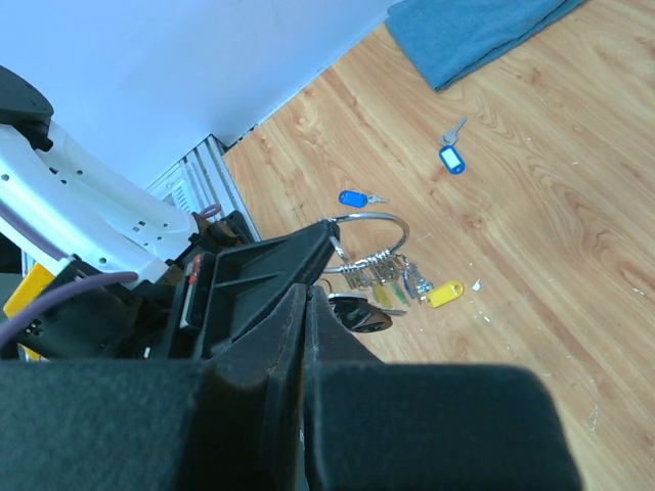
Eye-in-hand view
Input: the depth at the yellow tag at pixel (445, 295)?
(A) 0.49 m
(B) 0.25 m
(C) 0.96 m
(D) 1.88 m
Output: (A) 0.49 m
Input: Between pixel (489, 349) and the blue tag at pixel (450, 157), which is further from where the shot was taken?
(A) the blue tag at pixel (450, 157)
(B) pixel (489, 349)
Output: (A) the blue tag at pixel (450, 157)
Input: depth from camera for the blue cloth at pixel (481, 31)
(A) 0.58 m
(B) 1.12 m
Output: (A) 0.58 m
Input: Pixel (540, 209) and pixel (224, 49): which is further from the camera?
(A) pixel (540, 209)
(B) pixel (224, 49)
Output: (B) pixel (224, 49)
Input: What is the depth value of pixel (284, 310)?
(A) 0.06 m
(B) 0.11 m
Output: (B) 0.11 m
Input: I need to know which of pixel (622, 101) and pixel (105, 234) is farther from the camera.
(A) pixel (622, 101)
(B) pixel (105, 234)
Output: (A) pixel (622, 101)
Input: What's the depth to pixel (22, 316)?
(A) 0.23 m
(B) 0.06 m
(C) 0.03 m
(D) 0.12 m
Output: (A) 0.23 m
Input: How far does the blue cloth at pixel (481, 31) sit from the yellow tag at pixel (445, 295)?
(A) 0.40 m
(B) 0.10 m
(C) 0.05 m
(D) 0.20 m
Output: (A) 0.40 m
